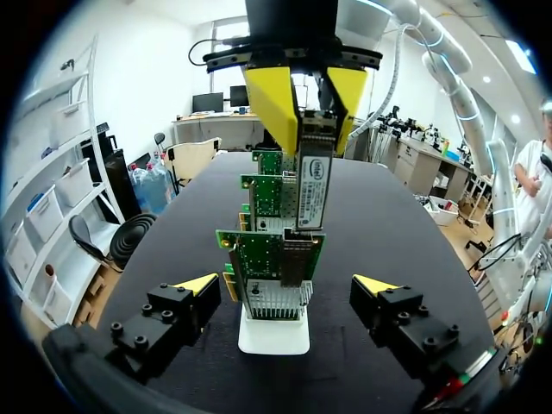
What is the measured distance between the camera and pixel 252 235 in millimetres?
105

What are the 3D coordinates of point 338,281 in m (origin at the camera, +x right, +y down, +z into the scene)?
(0.079, 0.103, 0.242)

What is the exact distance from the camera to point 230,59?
9.7 centimetres

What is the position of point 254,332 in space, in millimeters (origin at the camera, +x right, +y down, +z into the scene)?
(-35, 139, 172)

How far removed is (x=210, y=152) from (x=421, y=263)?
4.886ft

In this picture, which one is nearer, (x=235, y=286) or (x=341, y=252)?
(x=235, y=286)

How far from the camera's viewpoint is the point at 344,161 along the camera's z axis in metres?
0.665

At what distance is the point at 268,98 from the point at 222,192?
38.6 cm

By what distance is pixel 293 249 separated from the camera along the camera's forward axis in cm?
9.7

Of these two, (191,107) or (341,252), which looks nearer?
(341,252)

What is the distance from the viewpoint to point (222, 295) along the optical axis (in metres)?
0.213

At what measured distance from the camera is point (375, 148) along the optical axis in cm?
229.3

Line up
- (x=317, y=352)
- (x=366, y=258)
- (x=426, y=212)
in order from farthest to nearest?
(x=426, y=212)
(x=366, y=258)
(x=317, y=352)

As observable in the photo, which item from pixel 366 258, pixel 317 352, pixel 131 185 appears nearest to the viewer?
pixel 317 352

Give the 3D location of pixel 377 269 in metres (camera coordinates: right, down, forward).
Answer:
(0.152, 0.096, 0.258)

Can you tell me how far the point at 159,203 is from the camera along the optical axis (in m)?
1.514

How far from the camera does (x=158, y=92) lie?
5.414ft

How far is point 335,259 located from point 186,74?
3451mm

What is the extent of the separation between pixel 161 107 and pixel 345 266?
2881 millimetres

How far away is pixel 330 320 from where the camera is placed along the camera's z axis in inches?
7.57

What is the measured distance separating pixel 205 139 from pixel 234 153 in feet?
8.865

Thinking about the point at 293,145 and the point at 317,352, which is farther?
the point at 317,352

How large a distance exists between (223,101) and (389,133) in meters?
2.631
